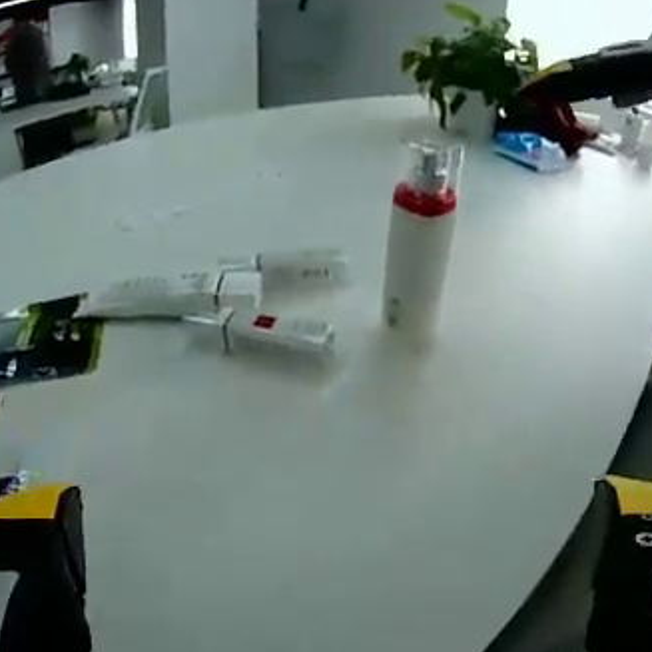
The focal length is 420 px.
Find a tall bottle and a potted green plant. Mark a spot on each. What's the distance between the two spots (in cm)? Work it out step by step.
Tall bottle: at (423, 200), depth: about 27.5 cm
Potted green plant: at (481, 64), depth: about 85.7 cm
Offset across the image: about 56.3 cm
Depth offset = 85.7 - 27.5 = 58.2 cm
Total distance = sqrt(offset across the image^2 + depth offset^2) = sqrt(56.3^2 + 58.2^2) = 81.0 cm
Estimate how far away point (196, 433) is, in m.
0.27
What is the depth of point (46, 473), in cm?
22.1
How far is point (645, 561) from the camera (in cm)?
5.5
